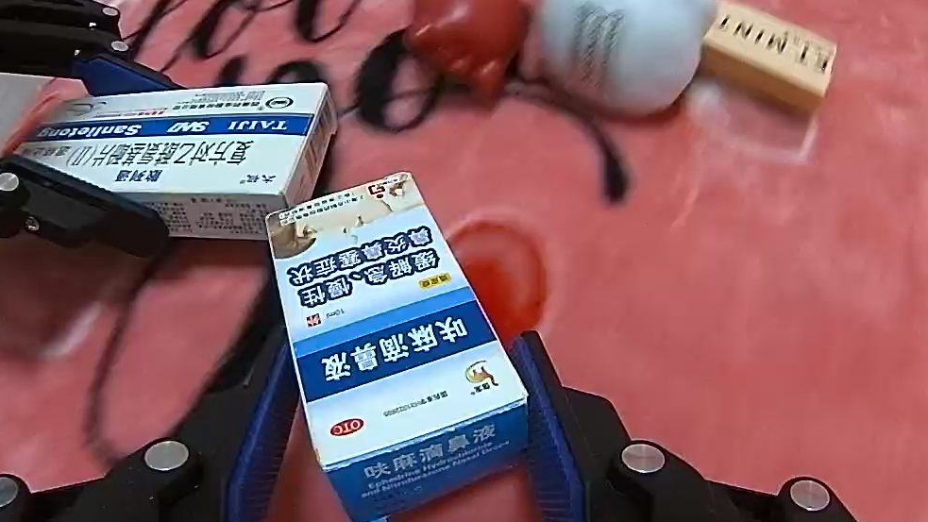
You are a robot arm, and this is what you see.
Camera-to-small blue nasal-drop box located at (399, 345) range?
1. 0.016 meters 2. 0.055 meters 3. 0.030 meters 4. 0.103 meters
Answer: 4
Camera-to-wooden block located at (767, 58) range?
1. 0.149 meters 2. 0.099 meters
Answer: 1
How wide is the small blue nasal-drop box located at (399, 345), for grasping purposes?
1. 0.148 meters 2. 0.036 meters 3. 0.073 meters
Answer: 2
What is the true 3D distance from the wooden block located at (767, 58) to the small blue nasal-drop box located at (399, 345)?
1. 0.091 meters 2. 0.142 meters 3. 0.220 meters
Answer: 2
